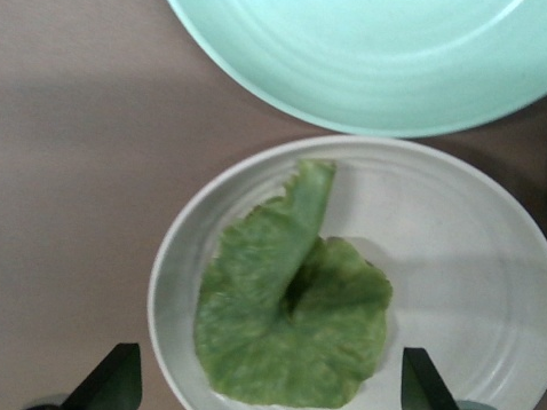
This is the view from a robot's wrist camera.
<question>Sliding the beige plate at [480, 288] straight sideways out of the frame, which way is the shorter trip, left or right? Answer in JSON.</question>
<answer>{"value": "right"}</answer>
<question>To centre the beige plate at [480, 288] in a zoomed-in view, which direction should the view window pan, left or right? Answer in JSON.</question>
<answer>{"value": "right"}</answer>
